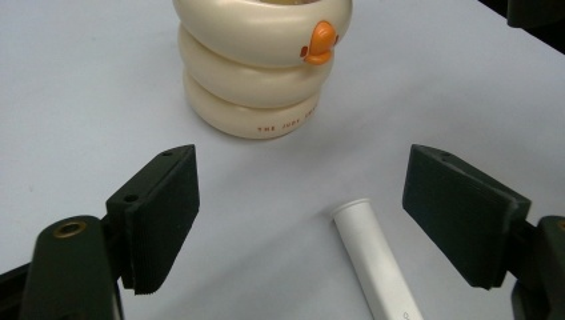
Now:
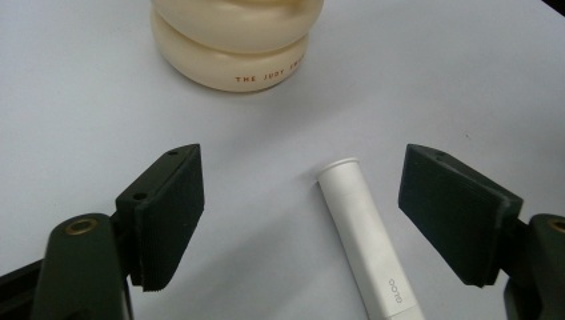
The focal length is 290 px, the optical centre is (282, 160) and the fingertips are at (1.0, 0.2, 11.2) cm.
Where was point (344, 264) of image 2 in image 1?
[360, 297]
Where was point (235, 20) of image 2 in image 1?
[255, 82]
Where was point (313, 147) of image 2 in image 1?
[328, 188]
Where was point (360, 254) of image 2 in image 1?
[373, 284]
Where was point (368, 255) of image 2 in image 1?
[379, 282]
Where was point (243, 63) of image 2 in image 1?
[262, 115]
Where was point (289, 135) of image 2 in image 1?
[305, 177]
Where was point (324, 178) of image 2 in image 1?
[339, 216]
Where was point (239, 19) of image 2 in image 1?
[259, 81]
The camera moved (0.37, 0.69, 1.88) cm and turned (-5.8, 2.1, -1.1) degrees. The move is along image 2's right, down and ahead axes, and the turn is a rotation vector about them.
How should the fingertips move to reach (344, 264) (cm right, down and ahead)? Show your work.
Same point in image 1: (360, 297)
Lens distortion: small
With the camera's turn undone = (360, 297) rotated by (5.8, -2.1, 1.1) degrees = (344, 263)
Disparity in y = 263 - 264 = -1 px, too small to triangulate
Depth by eye ≈ 15.7 cm
Right of the camera = (x - centre x) · depth / focal length = (344 - 282) · 15.7 / 290 = 3.4 cm
Down from the camera = (y - centre y) · depth / focal length = (264 - 160) · 15.7 / 290 = 5.6 cm
From the fingertips = (right, down, depth) - fingertips = (3.4, 5.6, 15.7) - (1.0, 0.2, 11.2) = (2.4, 5.4, 4.5) cm
Between the fingers? no
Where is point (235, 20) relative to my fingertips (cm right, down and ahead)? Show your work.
Same point in image 1: (255, 82)
Lens distortion: small
With the camera's turn undone = (255, 82) rotated by (5.8, -2.1, 1.1) degrees = (245, 48)
Disparity in y = 48 - 20 = 28 px
Pixels from centre = 48 - 160 = -112 px
Depth = (focal length · move down - pixels from centre · move ahead) / disparity = (290 · 0.69 - (-112) · 1.88) / 28 = (200.1 - (-210.56)) / 28 = 410.66 / 28 = 14.7 cm
Right of the camera = (x - centre x) · depth / focal length = (235 - 282) · 14.7 / 290 = -2.4 cm
Down from the camera = (y - centre y) · depth / focal length = (20 - 160) · 14.7 / 290 = -7.1 cm
From the fingertips = (right, down, depth) - fingertips = (-2.4, -7.1, 14.7) - (1.0, 0.2, 11.2) = (-3.4, -7.3, 3.5) cm
Between the fingers? no
